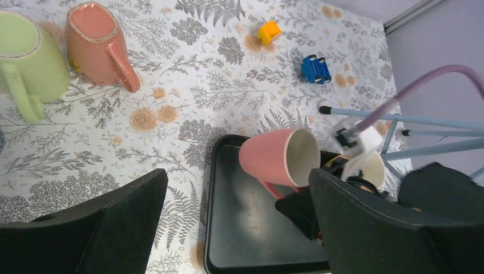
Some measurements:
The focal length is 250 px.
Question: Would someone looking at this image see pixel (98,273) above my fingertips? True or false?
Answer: false

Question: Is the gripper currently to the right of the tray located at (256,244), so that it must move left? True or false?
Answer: false

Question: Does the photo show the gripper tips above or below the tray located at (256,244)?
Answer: above

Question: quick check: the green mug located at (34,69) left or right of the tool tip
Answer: left

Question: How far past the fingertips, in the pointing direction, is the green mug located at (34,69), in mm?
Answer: 156 mm

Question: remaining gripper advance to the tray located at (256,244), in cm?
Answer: 5.8 cm

